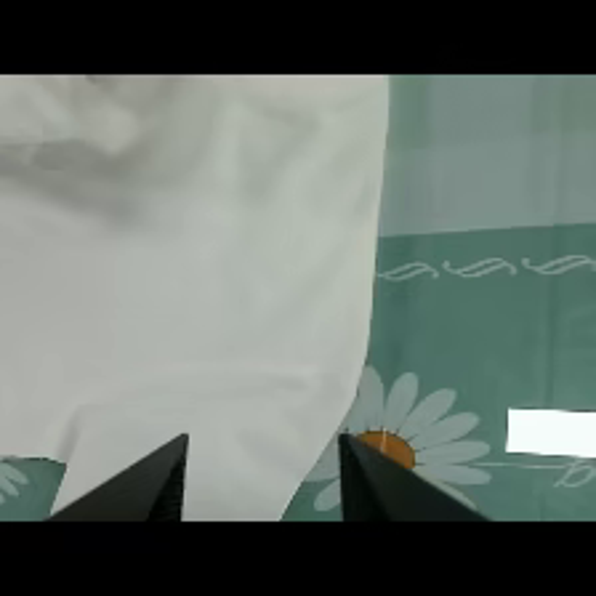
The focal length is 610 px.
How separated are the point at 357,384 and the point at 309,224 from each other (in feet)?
0.317

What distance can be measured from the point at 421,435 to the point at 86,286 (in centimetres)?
21.7

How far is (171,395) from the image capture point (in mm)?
389

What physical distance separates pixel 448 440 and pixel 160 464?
228 millimetres

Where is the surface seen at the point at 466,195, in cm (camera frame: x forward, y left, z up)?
(28.7, -9.8, 6.4)

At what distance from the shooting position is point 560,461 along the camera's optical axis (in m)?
0.335

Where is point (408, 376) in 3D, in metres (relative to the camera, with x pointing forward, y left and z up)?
(0.338, -0.083, -0.025)

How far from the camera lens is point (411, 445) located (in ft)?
1.171

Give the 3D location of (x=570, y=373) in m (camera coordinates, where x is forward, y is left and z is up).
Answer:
(0.312, -0.159, -0.021)

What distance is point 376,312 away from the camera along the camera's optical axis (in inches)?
12.83

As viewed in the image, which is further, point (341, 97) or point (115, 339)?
point (115, 339)

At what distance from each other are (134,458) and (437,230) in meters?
0.253

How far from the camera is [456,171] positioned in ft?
0.932

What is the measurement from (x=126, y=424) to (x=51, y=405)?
0.179ft

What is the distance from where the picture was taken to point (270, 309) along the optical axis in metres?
0.343

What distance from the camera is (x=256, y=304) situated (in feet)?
1.128

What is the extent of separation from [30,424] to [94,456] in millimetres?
50

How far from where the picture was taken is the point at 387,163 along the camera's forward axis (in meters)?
0.290

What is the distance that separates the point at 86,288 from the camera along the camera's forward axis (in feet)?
1.209
